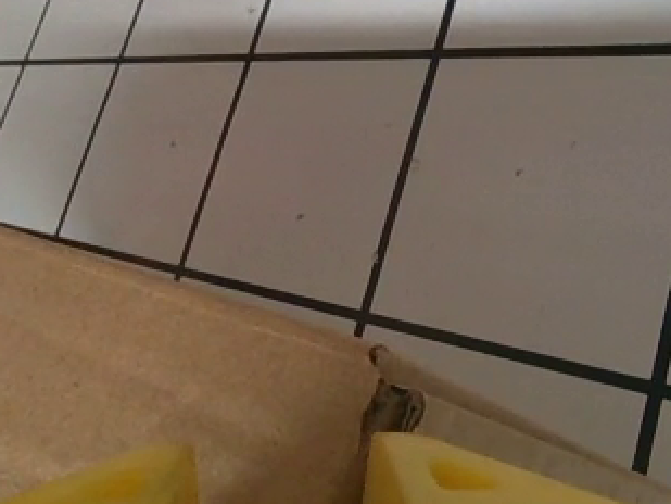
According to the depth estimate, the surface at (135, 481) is 8.1 cm from the camera.
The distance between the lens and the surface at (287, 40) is 36.7 cm.
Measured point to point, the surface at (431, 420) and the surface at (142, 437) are 4.0 cm apart.
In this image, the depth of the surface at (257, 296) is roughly 33.5 cm.
